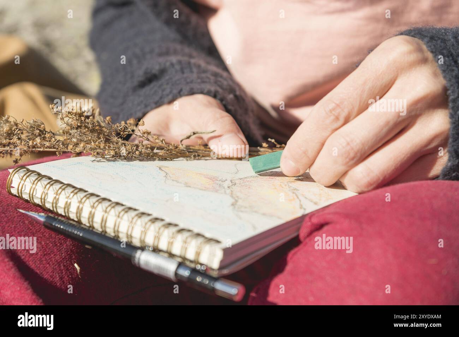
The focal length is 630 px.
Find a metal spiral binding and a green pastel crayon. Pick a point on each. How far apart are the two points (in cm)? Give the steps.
Metal spiral binding: at (105, 212), depth ~ 36.6 cm
Green pastel crayon: at (266, 162), depth ~ 42.8 cm
Offset in the image plane ~ 10.1 cm
Depth offset = 42.8 - 36.6 = 6.2 cm
Total distance = sqrt(offset in the image plane**2 + depth offset**2) = sqrt(10.1**2 + 6.2**2) = 11.9 cm
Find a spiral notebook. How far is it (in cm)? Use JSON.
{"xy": [177, 206], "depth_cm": 36.6}
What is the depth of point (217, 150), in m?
0.47
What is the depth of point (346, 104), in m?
0.39
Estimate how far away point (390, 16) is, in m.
0.48
